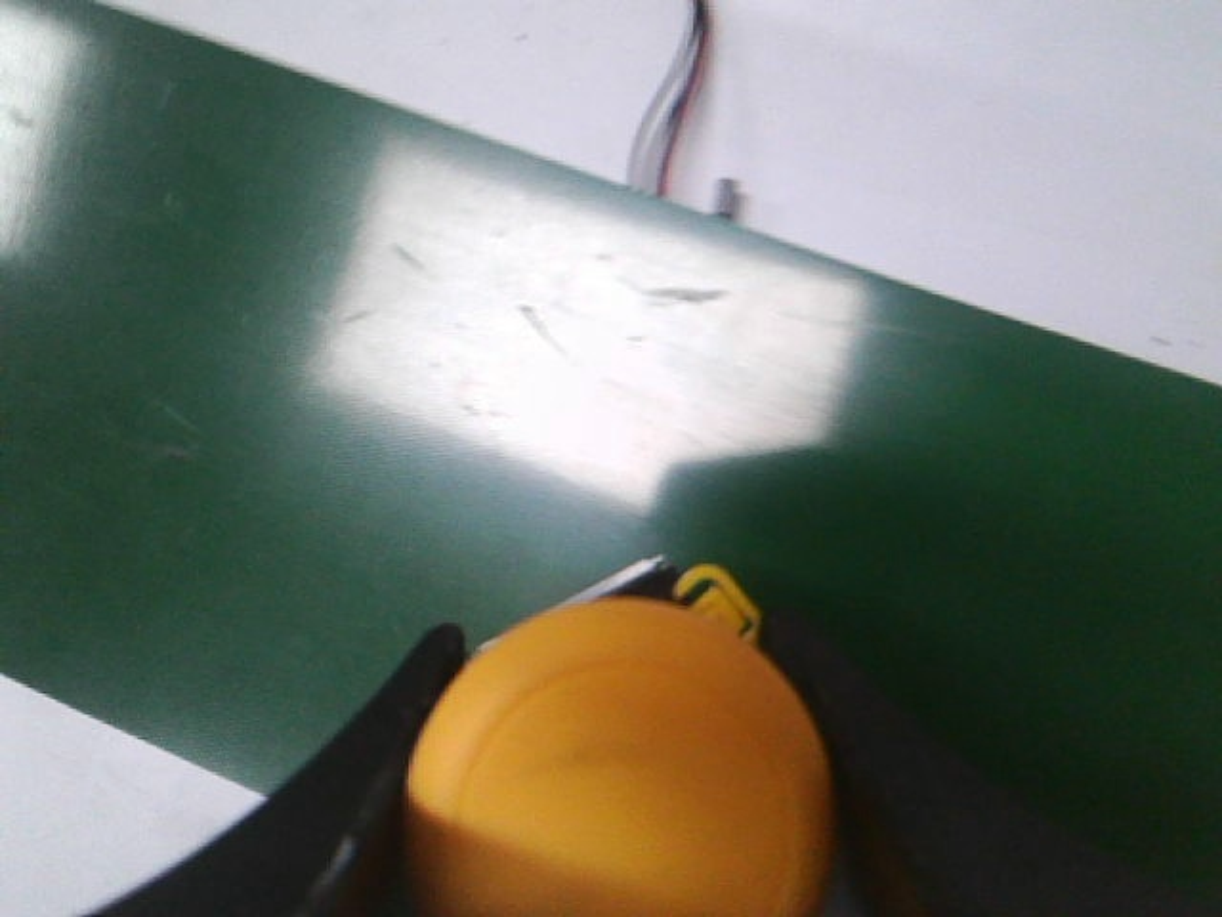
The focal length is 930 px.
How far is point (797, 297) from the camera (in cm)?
18.1
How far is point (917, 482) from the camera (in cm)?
17.8
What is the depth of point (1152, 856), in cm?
17.0
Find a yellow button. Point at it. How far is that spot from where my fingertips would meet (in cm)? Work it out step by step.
Where the fingertips would meet: at (623, 692), depth ≈ 11.7 cm
Yellow button: at (621, 763), depth ≈ 7.7 cm
Forward = object depth - fingertip depth = 7.7 - 11.7 = -4.0 cm
Right of the fingertips ≈ 0.0 cm
Down from the fingertips ≈ -0.5 cm
Total distance = √(forward² + right² + down²) = √((-4.0)² + 0.0² + (-0.5)²) = 4.0 cm
